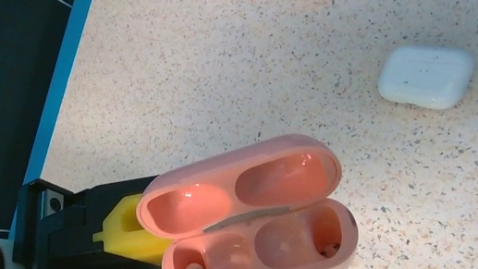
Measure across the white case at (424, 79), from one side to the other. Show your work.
Actual span ≈ 4.4 cm
Edge pixels: (420, 106), (430, 47)
Span in pixels = sqrt((430 - 420)^2 + (106 - 47)^2) = 60 px
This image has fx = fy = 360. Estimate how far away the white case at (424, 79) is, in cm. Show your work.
Depth = focal length * actual span / span in pixels = 360 * 4.4 / 60 = 26.4 cm
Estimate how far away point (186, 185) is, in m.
0.103
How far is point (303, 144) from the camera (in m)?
0.094
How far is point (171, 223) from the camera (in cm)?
11.4
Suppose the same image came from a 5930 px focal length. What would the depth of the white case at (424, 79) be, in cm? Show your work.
Depth = focal length * actual span / span in pixels = 5930 * 4.4 / 60 = 434.9 cm
